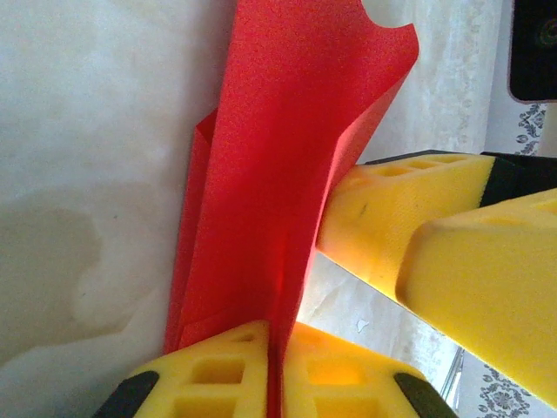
Prompt: i need the depth for the spot at pixel (488,266)
Use mm. Roughly is fine.
Response: About 54 mm.

Prompt: If you measured from the camera, would the spot at pixel (143,279) or the spot at pixel (328,144) be closer?
Response: The spot at pixel (143,279).

Prompt: Which of the spot at pixel (116,83) or the spot at pixel (392,212) is the shorter distance from the camera?
Response: The spot at pixel (116,83).

Prompt: Say whether the red paper at (278,157) is located less than 130 mm from the camera that shot this.
Response: Yes.

Prompt: Where along the depth axis is the spot at pixel (231,165), counting from the camera? Use mm. Roughly is fine.
Response: About 78 mm.

